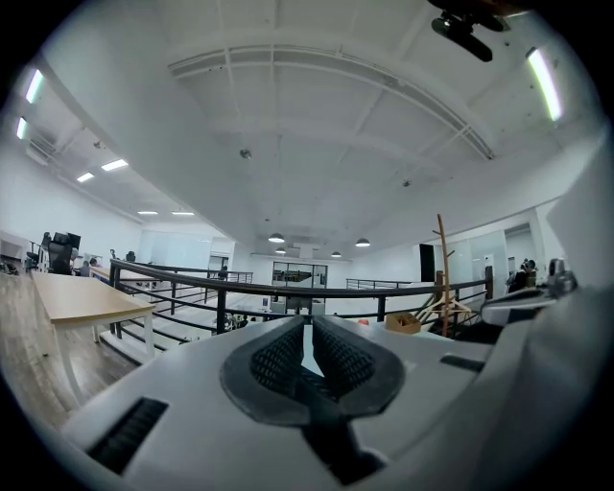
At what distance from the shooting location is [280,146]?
9.329 ft

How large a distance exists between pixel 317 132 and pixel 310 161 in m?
0.896

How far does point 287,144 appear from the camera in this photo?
2.783m

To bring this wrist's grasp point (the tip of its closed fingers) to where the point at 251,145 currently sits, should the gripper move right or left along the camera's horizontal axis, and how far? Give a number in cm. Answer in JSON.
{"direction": "left", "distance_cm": 124.8}

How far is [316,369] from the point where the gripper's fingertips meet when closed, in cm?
59.5

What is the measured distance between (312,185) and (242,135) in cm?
240.2

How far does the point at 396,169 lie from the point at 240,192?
474.2 cm

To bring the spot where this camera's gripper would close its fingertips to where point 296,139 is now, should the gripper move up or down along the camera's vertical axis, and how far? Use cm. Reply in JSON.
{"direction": "up", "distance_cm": 227.6}

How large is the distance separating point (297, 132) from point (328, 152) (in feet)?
2.851

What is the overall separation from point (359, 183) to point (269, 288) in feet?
13.172

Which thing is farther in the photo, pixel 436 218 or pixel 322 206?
pixel 322 206

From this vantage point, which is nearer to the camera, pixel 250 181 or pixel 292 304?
pixel 250 181

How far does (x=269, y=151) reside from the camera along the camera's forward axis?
3.015 m

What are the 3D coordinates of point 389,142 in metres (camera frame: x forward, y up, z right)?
(2.377, 2.116, 1.709)

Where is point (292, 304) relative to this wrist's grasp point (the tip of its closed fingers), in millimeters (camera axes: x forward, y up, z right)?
(9269, -3977, -1001)

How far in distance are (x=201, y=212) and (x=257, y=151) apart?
1.910m

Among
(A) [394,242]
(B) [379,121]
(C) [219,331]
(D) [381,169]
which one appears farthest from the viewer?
(A) [394,242]

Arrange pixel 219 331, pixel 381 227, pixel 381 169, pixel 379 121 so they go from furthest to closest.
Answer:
pixel 381 227 > pixel 381 169 > pixel 379 121 > pixel 219 331

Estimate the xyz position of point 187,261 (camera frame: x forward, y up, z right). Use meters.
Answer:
(4.945, -0.667, -4.872)

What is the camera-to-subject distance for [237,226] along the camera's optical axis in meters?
4.965

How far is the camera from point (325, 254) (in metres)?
8.327

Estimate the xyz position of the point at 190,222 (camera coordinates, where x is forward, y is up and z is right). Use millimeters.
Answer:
(5425, 987, -5182)

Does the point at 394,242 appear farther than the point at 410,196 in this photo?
Yes

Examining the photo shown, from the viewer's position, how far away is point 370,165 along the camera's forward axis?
3180 mm

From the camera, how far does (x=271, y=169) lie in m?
3.616

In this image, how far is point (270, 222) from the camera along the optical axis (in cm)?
691.4

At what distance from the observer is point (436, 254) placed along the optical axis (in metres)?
4.707
